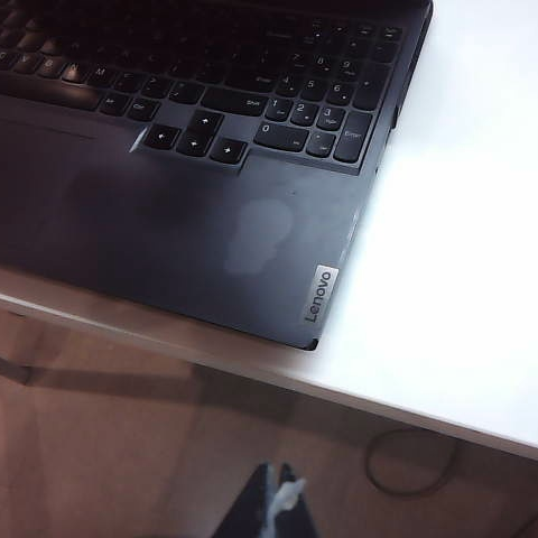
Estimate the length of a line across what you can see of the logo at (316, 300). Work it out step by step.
Physical size ~ 2.8 cm
Edge pixels: (310, 321), (328, 267)
Size in the image = sqrt((328 - 310)**2 + (321 - 267)**2) = 57 px
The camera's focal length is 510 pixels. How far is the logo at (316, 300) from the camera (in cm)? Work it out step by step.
Depth = focal length * physical size / size in the image = 510 * 2.8 / 57 = 25.1 cm
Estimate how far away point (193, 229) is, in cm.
26.0
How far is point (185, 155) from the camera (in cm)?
28.4
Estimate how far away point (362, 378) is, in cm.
23.5
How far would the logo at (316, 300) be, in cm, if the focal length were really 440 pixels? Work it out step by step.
Depth = focal length * physical size / size in the image = 440 * 2.8 / 57 = 21.6 cm
